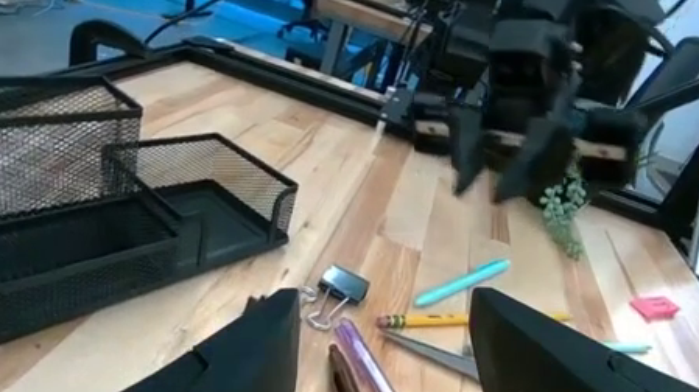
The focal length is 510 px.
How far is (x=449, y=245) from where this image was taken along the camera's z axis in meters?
0.48

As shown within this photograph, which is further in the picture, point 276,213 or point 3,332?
point 276,213

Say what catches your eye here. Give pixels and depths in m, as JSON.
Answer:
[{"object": "organizer", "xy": [75, 213], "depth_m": 0.316}]

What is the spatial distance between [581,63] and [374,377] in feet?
1.04

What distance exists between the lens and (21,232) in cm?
29.2

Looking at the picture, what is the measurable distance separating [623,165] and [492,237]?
6.58 inches

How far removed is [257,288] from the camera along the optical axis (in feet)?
1.14

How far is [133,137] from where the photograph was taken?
1.055 feet

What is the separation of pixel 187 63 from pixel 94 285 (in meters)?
0.54

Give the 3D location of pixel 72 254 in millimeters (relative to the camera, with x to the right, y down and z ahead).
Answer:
(-168, 35, 300)

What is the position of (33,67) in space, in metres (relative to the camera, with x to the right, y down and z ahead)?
(-1.725, -0.699, 2.749)

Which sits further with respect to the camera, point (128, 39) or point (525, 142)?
point (128, 39)

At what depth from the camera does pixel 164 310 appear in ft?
1.00

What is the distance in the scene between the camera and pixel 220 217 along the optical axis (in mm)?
401

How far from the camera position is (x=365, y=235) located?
1.489 ft

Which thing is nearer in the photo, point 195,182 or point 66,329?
point 66,329

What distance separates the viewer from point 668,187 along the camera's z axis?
71.2 centimetres

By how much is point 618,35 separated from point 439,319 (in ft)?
0.88
